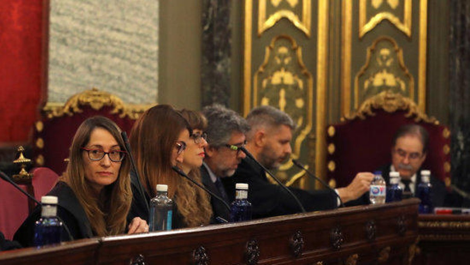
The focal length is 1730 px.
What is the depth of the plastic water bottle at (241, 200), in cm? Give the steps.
Edge pixels: (241, 183), (241, 222)
True size across the line of sight: about 16.1 cm
Apparent size = 222 - 183 = 39 px
Depth = focal length * true size / apparent size = 1730 * 16.1 / 39 = 714.2 cm
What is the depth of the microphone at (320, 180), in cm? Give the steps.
Edge pixels: (293, 159), (342, 204)
True size across the line of sight: about 35.3 cm
Apparent size = sqrt((342 - 293)^2 + (204 - 159)^2) = 67 px
Depth = focal length * true size / apparent size = 1730 * 35.3 / 67 = 911.5 cm
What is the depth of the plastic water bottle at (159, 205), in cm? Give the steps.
Edge pixels: (161, 184), (160, 231)
True size across the line of sight: about 17.3 cm
Apparent size = sqrt((161 - 160)^2 + (231 - 184)^2) = 47 px
Depth = focal length * true size / apparent size = 1730 * 17.3 / 47 = 636.8 cm
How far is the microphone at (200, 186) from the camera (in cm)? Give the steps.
Edge pixels: (176, 166), (225, 222)
True size across the line of sight: about 29.7 cm
Apparent size = sqrt((225 - 176)^2 + (222 - 166)^2) = 74 px
Depth = focal length * true size / apparent size = 1730 * 29.7 / 74 = 694.3 cm
